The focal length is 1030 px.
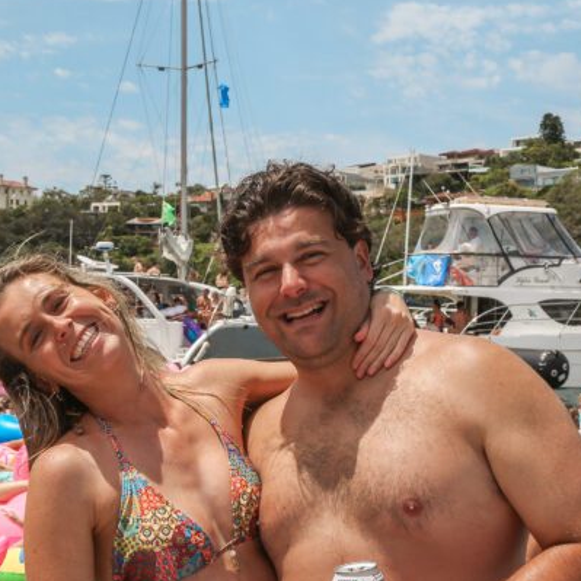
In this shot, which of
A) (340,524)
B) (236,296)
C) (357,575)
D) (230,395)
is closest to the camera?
(357,575)

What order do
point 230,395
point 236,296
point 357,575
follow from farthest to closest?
point 236,296 → point 230,395 → point 357,575

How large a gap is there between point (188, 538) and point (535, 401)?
811mm

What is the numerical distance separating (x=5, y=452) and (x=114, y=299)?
1393 cm

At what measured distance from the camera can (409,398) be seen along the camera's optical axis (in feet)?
7.31

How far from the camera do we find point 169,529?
2247 millimetres

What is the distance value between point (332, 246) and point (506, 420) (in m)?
0.56

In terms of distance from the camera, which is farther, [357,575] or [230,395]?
[230,395]

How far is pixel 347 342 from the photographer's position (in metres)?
2.32

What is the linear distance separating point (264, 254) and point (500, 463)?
70 cm

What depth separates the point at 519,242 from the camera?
83.4 feet

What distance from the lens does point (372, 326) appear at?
2.33 metres

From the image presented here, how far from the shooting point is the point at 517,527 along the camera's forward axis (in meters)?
2.14

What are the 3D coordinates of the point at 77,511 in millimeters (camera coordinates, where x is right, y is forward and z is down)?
(-453, 2169, 471)

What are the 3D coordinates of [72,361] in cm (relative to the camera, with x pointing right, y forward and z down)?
(-51, 240, 17)

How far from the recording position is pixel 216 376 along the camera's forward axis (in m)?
2.74

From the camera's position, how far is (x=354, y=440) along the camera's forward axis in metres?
2.26

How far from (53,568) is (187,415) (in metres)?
0.54

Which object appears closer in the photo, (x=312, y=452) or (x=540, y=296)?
(x=312, y=452)

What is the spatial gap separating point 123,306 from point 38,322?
27cm

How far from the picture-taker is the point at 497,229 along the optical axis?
25273 mm

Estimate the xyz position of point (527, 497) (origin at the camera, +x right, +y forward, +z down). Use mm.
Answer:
(469, 2022, 409)

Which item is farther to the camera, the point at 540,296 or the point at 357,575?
the point at 540,296
